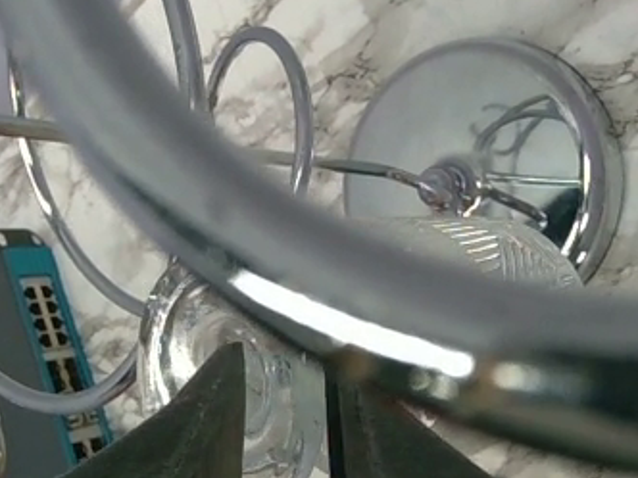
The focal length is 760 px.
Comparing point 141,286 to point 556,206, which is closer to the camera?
point 556,206

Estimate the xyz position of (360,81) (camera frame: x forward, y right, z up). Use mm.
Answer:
(430, 23, 89)

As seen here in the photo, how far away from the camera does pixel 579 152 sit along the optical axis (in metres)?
0.332

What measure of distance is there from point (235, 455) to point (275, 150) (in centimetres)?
34.3

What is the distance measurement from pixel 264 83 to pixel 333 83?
2.17 inches

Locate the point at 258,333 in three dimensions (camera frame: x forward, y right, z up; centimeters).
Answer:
(14.4, -1.2, -1.8)

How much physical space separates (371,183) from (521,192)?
0.084 m

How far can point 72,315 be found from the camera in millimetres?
622

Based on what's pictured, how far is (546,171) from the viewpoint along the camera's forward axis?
342 mm

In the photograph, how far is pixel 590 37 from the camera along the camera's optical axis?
0.345 meters

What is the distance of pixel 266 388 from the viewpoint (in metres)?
0.141

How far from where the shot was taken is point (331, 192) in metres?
0.447

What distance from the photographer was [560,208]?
1.109 ft

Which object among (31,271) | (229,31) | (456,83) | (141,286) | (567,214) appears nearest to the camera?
(567,214)

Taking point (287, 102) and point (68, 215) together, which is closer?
point (287, 102)

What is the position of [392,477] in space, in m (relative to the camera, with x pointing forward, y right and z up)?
(0.082, 0.008, -0.026)

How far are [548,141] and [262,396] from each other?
242 millimetres

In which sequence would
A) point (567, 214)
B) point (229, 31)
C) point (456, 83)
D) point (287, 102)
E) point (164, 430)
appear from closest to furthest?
point (164, 430) → point (567, 214) → point (456, 83) → point (287, 102) → point (229, 31)

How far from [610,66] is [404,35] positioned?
4.51 inches

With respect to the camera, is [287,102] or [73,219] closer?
[287,102]

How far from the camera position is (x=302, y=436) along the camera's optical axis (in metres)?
0.145

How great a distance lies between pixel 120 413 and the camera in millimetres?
587

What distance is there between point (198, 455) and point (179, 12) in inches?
4.16
